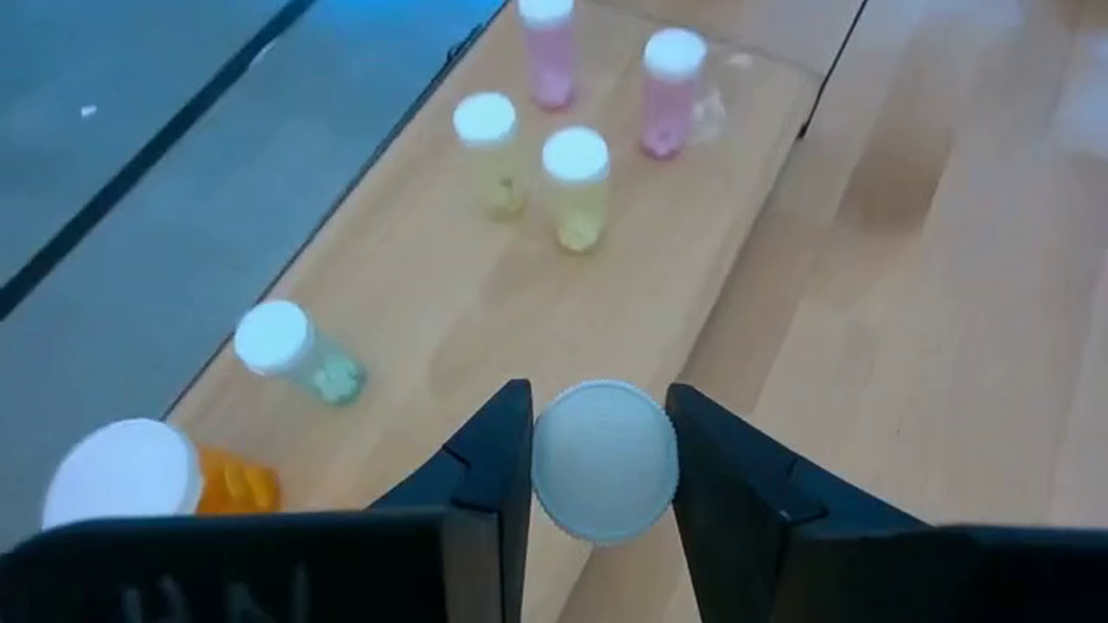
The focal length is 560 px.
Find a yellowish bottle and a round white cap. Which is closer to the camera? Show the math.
Yellowish bottle: pixel (575, 149), depth ≈ 22.6 cm
Round white cap: pixel (606, 440), depth ≈ 9.4 cm
Comparison: 9.4 < 22.6
Closer: round white cap
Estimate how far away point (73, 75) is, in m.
1.667
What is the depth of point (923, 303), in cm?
30.6
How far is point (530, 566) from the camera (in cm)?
7.1
